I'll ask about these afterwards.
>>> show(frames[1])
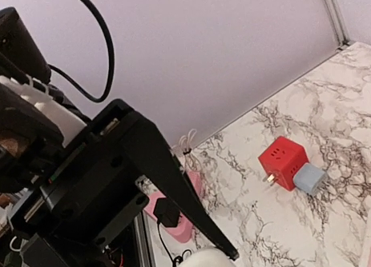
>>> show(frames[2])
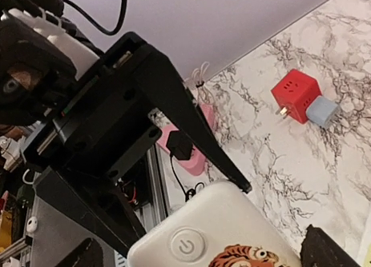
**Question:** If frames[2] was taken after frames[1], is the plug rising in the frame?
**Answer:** Yes.

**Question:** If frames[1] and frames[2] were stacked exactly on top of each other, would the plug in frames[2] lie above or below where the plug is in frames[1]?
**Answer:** Above.

